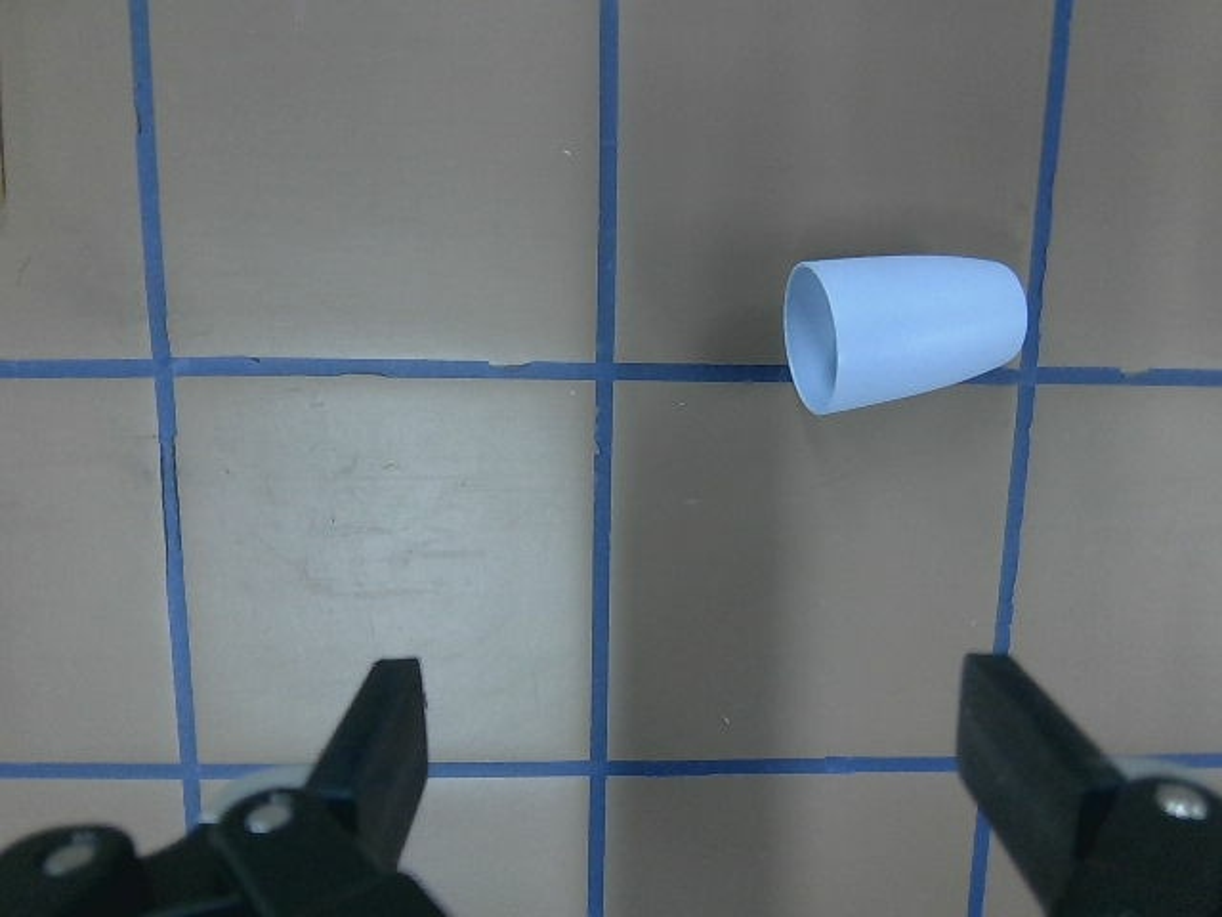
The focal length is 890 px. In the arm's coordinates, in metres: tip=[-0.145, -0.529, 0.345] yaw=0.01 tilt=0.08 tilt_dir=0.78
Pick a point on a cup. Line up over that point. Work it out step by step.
Cup: at (888, 325)
Going straight down, the gripper lands at: (624, 435)
Offset right in the image ≈ 0.125 m
Offset up in the image ≈ 0.059 m
Image right, in the arm's axes = (cos(yaw), sin(yaw)) = (cos(0.01), sin(0.01)) = (1.000, 0.010)
Image up, in the arm's axes = (-sin(yaw), cos(yaw)) = (-0.010, 1.000)
Move = offset right × image right + offset up × image up = 0.125 × (1.000, 0.010) + 0.059 × (-0.010, 1.000) = (0.124, 0.060) m
Target = tip + move = (-0.145, -0.529) + (0.124, 0.060) = (-0.021, -0.469) m
Distance to move = √(0.124² + 0.060²) = 0.138 m
Already lined up (within 0.02 m)? 0.138 ≥ 0.02, so no
